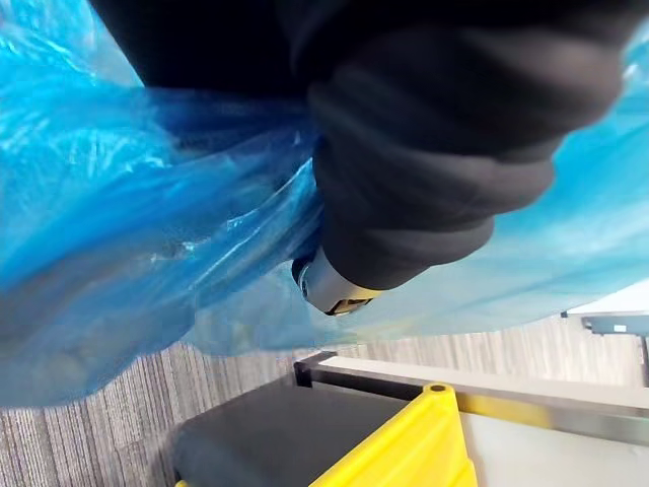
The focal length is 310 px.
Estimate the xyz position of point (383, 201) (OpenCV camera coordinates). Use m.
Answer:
(0.011, -0.011, 0.064)

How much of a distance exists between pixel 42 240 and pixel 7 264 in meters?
0.01

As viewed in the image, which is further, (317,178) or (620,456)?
(620,456)

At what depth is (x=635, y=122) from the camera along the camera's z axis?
109mm

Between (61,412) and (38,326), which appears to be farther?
(61,412)

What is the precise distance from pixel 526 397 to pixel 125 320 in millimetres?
486

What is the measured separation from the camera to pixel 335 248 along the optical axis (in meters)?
0.08

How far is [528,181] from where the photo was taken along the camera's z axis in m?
0.06

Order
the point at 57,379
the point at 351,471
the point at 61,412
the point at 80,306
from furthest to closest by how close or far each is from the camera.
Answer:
1. the point at 61,412
2. the point at 351,471
3. the point at 57,379
4. the point at 80,306

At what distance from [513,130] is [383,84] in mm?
21

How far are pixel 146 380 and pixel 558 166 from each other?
64.8cm

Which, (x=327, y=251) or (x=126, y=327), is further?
(x=126, y=327)

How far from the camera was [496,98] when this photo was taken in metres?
0.04

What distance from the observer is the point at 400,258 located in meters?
0.07

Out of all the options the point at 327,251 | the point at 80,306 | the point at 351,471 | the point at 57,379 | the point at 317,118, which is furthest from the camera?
the point at 351,471

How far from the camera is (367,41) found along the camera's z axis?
0.141 ft

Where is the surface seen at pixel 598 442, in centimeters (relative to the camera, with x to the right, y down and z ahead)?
(32.1, 22.8, 36.4)

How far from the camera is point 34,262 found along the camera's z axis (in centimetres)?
10.3

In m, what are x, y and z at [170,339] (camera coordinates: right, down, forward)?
(-0.081, 0.043, 0.154)

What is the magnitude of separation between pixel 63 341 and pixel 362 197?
142 millimetres

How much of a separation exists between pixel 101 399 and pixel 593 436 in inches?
27.99

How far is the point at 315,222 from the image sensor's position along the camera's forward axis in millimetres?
93

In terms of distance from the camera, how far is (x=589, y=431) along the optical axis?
1.214 ft
